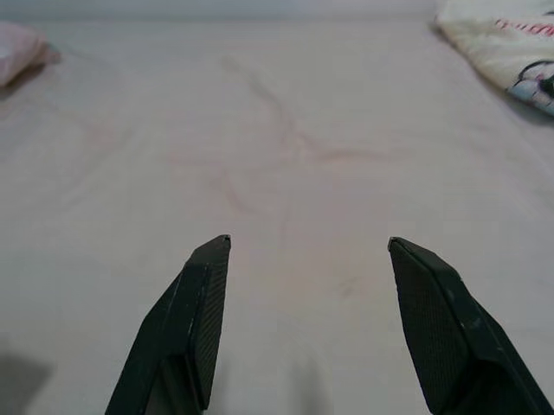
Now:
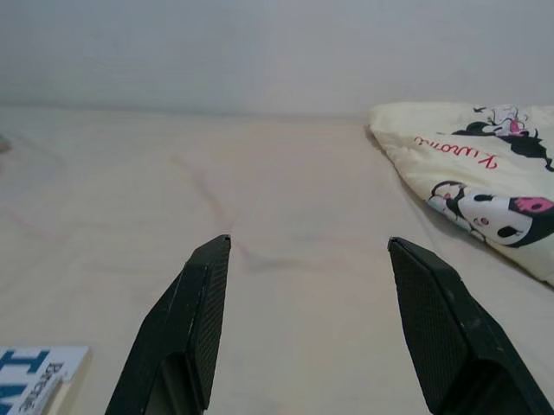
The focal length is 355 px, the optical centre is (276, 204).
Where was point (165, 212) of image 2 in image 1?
[220, 109]
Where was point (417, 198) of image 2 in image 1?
[497, 89]
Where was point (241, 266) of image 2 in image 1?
[305, 156]
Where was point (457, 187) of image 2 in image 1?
[553, 66]
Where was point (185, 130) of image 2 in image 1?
[231, 35]
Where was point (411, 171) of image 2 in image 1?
[492, 57]
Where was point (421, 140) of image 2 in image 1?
[504, 23]
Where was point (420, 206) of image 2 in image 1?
[501, 97]
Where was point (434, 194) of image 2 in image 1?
[523, 78]
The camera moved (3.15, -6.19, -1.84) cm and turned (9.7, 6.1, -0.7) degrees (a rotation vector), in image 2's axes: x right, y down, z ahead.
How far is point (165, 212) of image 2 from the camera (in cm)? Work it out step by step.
Same point in image 1: (220, 109)
Lens distortion: small
With the camera's turn undone = (220, 109) rotated by (-9.7, -6.1, 0.7) degrees = (184, 169)
Disparity in y = 169 - 212 = -43 px
Pixels from centre = 169 - 204 = -35 px
Depth = (focal length · move down - pixels from centre · move ahead) / disparity = (355 · (-6.19) - (-35) · (-1.84)) / (-43) = (-2197.45 - 64.4) / (-43) = -2261.85 / (-43) = 52.6 cm
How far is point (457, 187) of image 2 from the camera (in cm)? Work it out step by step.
Same point in image 1: (553, 66)
Lens distortion: small
With the camera's turn undone = (553, 66) rotated by (-9.7, -6.1, 0.7) degrees = (487, 141)
Disparity in y = 141 - 187 = -46 px
Pixels from centre = 141 - 204 = -63 px
Depth = (focal length · move down - pixels from centre · move ahead) / disparity = (355 · (-6.19) - (-63) · (-1.84)) / (-46) = (-2197.45 - 115.92) / (-46) = -2313.37 / (-46) = 50.3 cm
